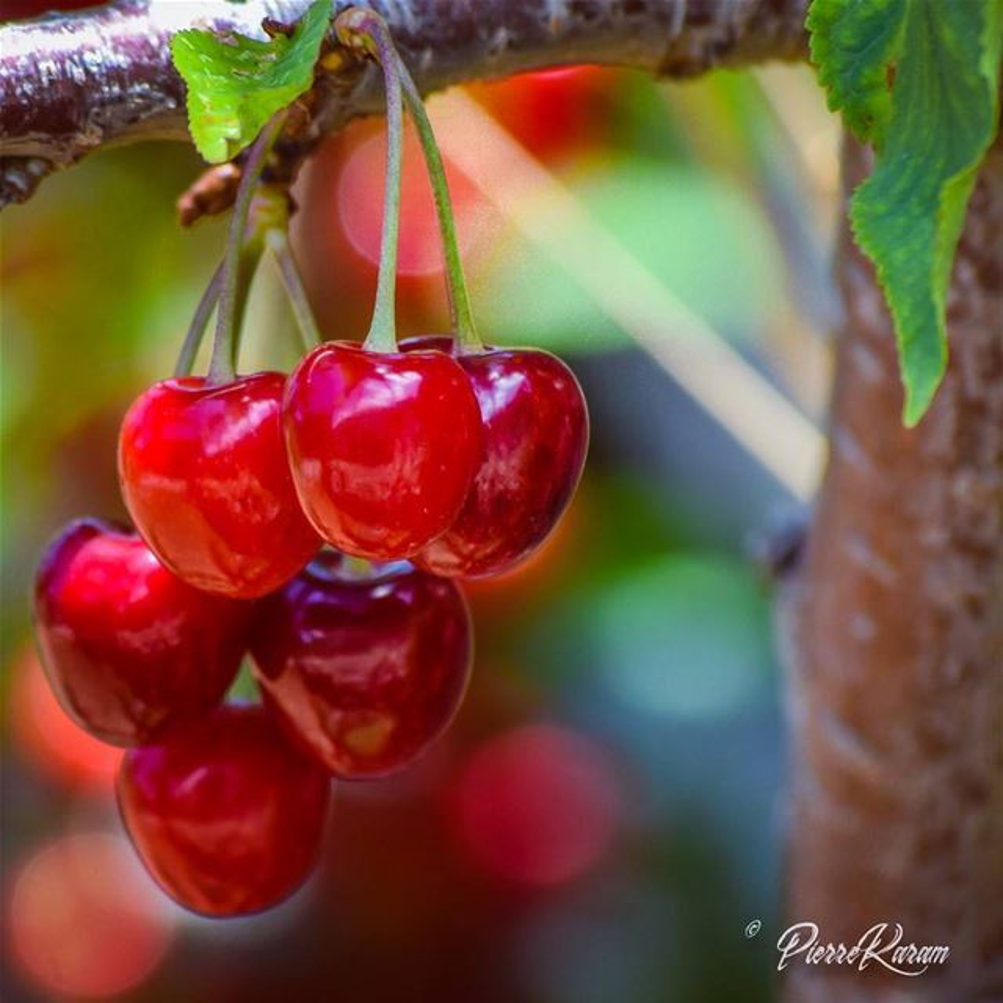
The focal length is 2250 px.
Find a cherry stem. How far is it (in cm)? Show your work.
Location: (386, 55)
Endpoints: (373, 11), (392, 350)
Size in the image = √((392 − 373)² + (350 − 11)²) = 340 px
True size ≈ 3.3 cm
Depth = focal length × true size ÷ size in the image = 2250 × 3.3 ÷ 340 = 21.8 cm
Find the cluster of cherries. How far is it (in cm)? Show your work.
Location: (295, 597)
Endpoints: (121, 809), (483, 353)
Size in the image = √((483 − 121)² + (809 − 353)²) = 582 px
True size ≈ 6.7 cm
Depth = focal length × true size ÷ size in the image = 2250 × 6.7 ÷ 582 = 25.9 cm
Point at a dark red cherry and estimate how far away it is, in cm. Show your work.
Location: (513, 461)
Endpoints: (485, 574), (541, 351)
Size in the image = √((541 − 485)² + (574 − 351)²) = 230 px
True size ≈ 2.4 cm
Depth = focal length × true size ÷ size in the image = 2250 × 2.4 ÷ 230 = 23.5 cm
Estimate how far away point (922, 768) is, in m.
0.337
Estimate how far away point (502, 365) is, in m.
0.234
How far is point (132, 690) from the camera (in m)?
0.260
